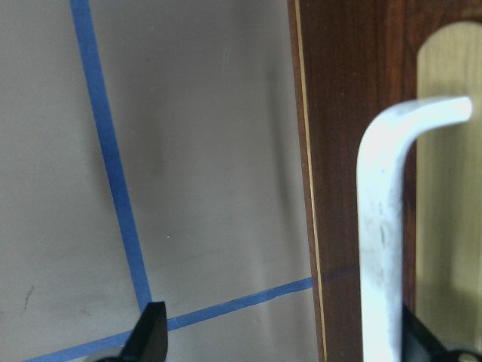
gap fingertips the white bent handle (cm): 9.2
